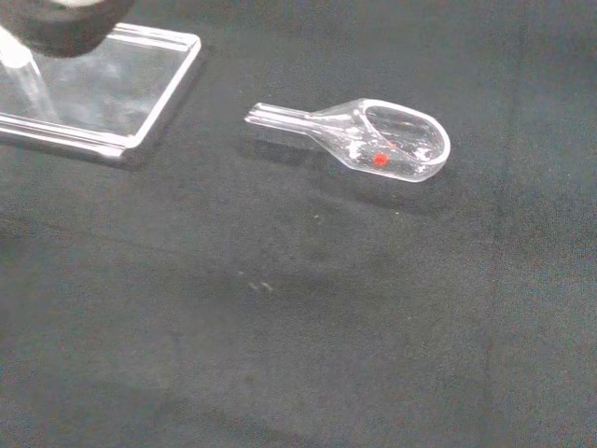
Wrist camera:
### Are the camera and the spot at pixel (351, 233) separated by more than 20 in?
No.

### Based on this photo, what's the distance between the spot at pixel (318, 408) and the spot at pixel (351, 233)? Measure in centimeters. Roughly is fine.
About 9 cm.

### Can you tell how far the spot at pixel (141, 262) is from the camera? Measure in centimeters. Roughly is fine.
About 27 cm.

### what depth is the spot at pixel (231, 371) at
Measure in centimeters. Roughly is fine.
About 24 cm.

